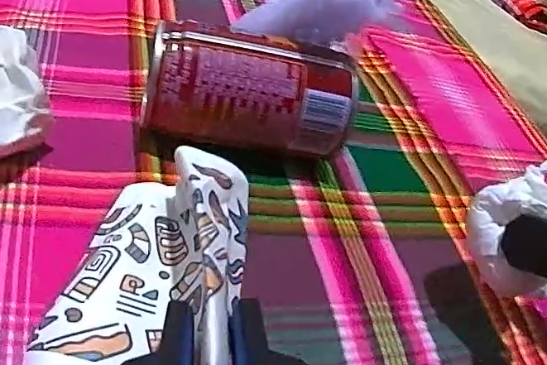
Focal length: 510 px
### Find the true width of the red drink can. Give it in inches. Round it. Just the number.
2

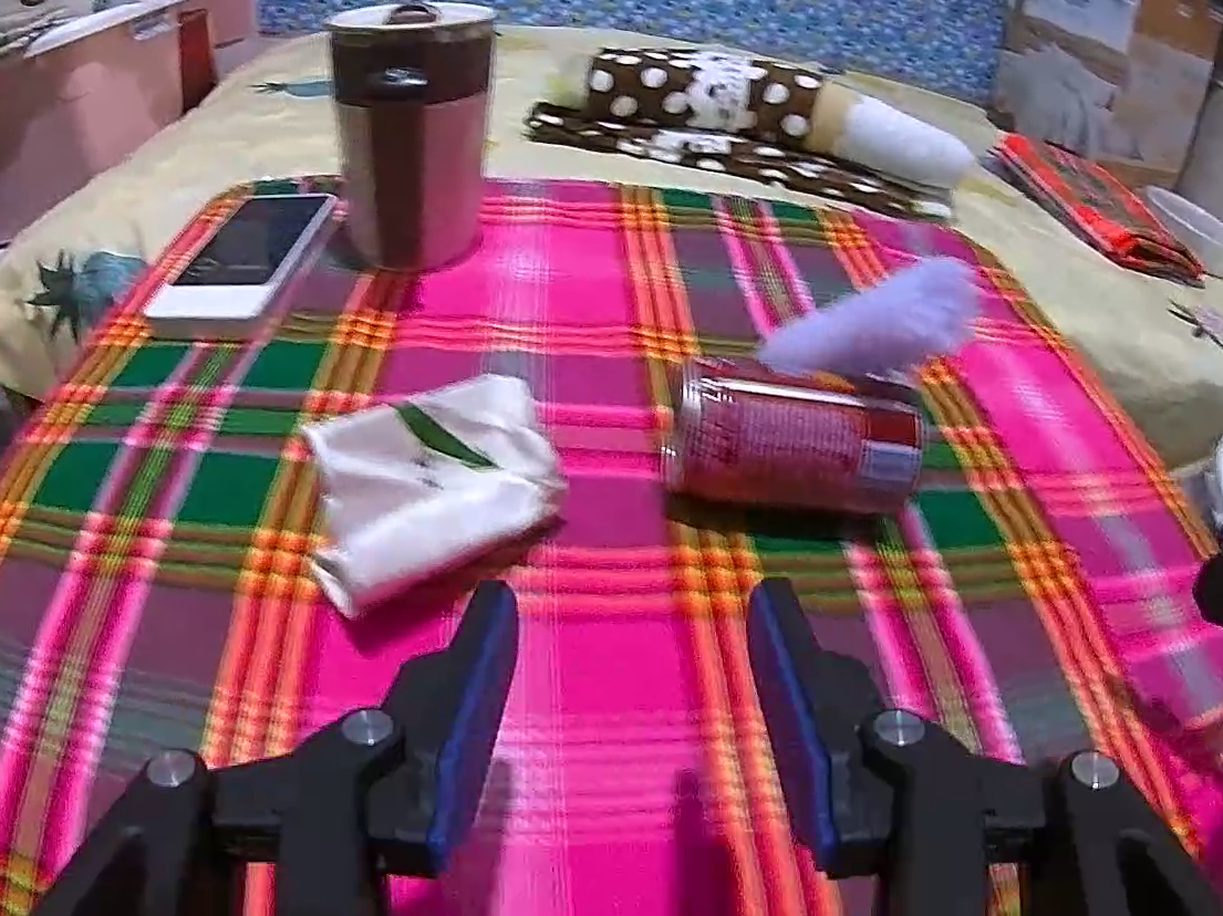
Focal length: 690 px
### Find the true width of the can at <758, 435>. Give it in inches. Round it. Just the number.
2

